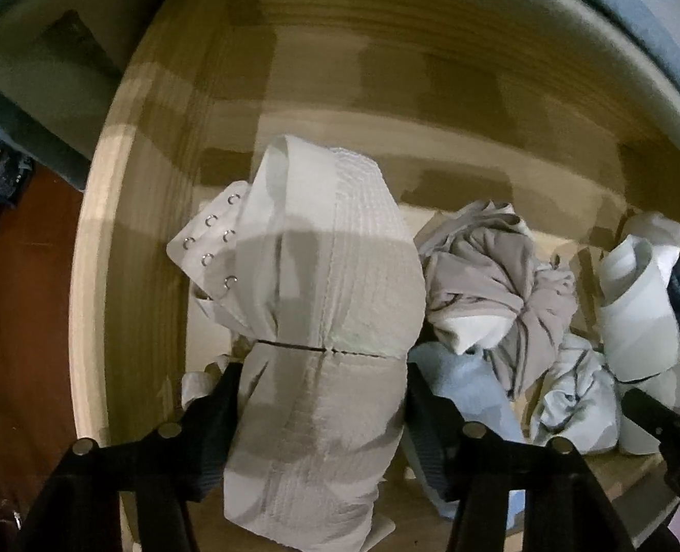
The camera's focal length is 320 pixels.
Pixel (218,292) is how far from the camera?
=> 0.103m.
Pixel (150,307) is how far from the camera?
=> 0.110m.
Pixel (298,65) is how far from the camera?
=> 0.161m.
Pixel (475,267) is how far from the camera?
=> 0.121m.
